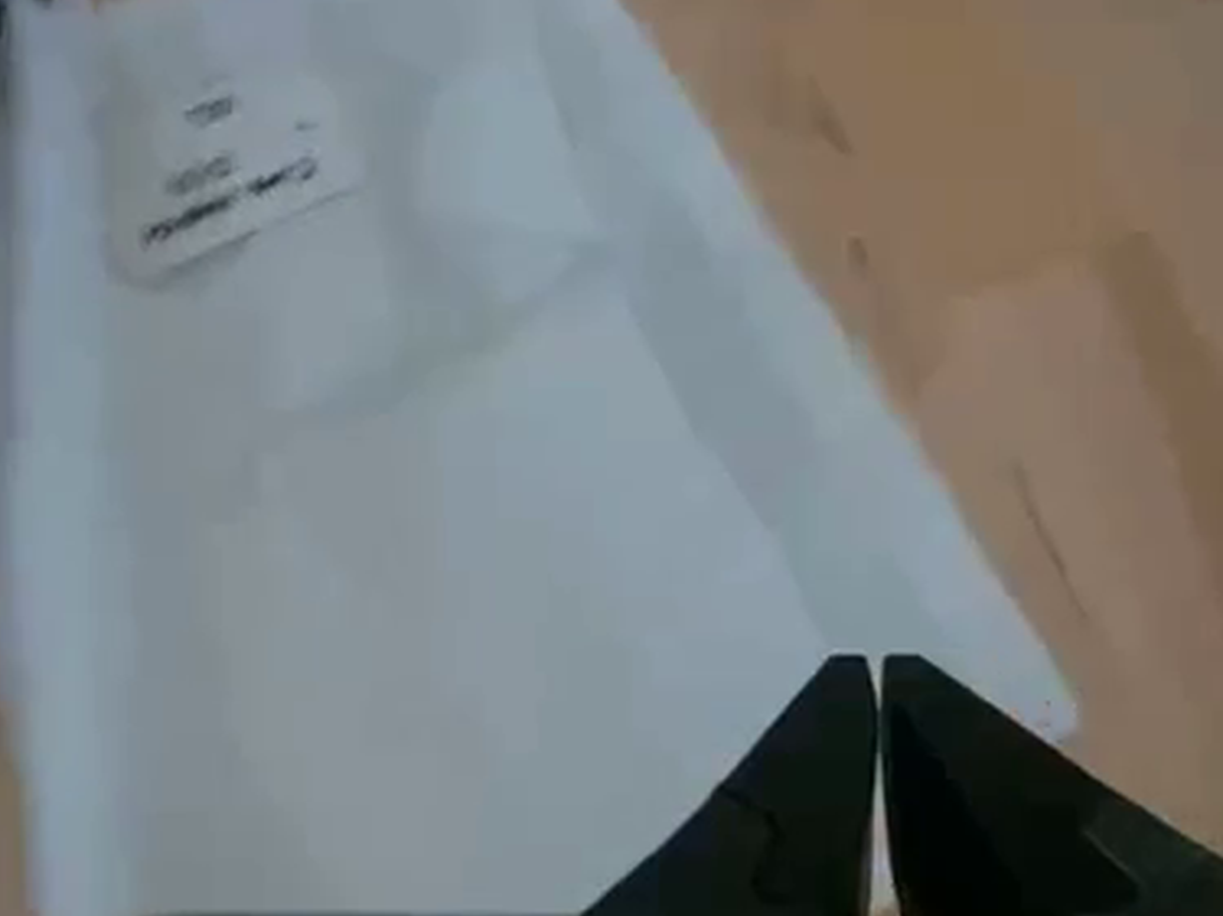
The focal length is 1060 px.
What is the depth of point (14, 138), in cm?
22.4
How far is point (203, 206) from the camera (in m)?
0.217
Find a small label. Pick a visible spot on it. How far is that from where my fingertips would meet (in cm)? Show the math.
Where the fingertips would meet: pixel (874, 690), depth ≈ 10.9 cm
Small label: pixel (236, 151), depth ≈ 22.1 cm
Forward = object depth - fingertip depth = 22.1 - 10.9 = 11.2 cm
Right of the fingertips ≈ -12.3 cm
Down from the fingertips ≈ -9.4 cm
Total distance = √(forward² + right² + down²) = √(11.2² + (-12.3)² + (-9.4)²) = 19.1 cm
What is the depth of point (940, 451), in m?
0.196
